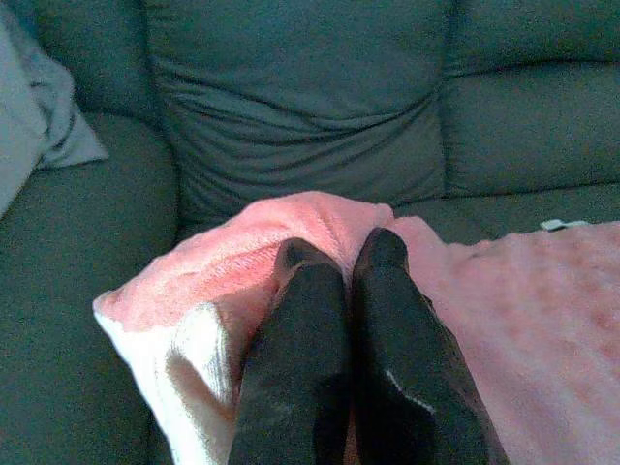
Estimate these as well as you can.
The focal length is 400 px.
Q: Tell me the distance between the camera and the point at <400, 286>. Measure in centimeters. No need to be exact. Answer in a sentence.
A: From the look of it, the point at <400, 286> is 7cm from the camera.
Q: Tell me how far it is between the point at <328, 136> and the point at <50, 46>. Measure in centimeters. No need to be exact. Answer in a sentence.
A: Measured point to point, the point at <328, 136> and the point at <50, 46> are 44cm apart.
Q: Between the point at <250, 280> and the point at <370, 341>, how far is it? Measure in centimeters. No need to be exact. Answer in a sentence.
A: In the real scene, the point at <370, 341> and the point at <250, 280> are separated by 5cm, point to point.
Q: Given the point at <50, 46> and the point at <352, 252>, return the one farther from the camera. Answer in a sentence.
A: In terms of distance to the camera, between the point at <50, 46> and the point at <352, 252> the larger belongs to the point at <50, 46>.
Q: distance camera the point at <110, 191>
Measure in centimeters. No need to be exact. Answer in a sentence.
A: In camera coordinates, the point at <110, 191> has a depth of 49cm.
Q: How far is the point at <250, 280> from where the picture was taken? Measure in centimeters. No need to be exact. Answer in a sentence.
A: Along the camera's viewing axis, the point at <250, 280> is 11cm out.
